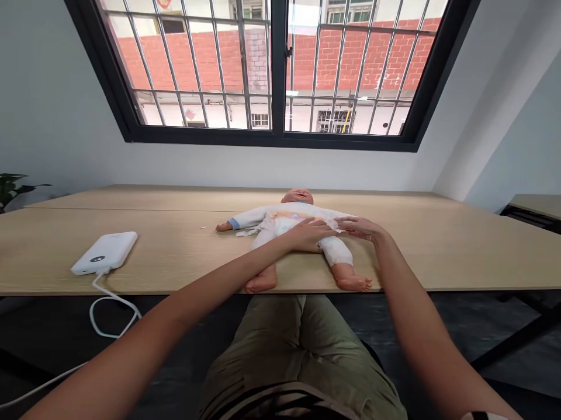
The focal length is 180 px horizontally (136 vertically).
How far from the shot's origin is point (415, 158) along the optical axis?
3.369 ft

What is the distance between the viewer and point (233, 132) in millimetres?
901

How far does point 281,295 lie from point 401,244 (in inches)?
35.91

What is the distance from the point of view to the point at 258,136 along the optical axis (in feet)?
3.027

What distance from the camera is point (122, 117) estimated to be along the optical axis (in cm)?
87.2

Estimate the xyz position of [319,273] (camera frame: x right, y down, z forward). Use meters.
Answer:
(0.084, 0.178, 0.381)

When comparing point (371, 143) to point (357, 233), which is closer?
point (357, 233)

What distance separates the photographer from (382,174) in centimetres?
116.1

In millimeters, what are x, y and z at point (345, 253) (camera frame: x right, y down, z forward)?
(138, 121, 378)

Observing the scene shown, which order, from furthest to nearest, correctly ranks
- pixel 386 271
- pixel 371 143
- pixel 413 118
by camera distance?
pixel 371 143
pixel 413 118
pixel 386 271

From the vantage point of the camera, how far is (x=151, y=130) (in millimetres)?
903

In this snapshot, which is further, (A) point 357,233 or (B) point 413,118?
(B) point 413,118

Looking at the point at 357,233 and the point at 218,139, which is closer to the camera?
the point at 357,233

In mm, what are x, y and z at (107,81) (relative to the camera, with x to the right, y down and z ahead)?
(-689, -687, 805)

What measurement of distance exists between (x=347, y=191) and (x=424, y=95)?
0.766m

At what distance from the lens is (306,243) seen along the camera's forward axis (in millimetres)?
385

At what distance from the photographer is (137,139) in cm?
91.3

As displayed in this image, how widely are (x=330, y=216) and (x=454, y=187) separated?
0.889 m

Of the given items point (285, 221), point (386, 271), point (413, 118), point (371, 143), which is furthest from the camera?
point (371, 143)

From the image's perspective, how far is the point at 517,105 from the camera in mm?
629

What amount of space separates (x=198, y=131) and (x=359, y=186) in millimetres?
1068

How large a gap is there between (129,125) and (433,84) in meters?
1.362

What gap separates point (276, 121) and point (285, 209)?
0.642 meters
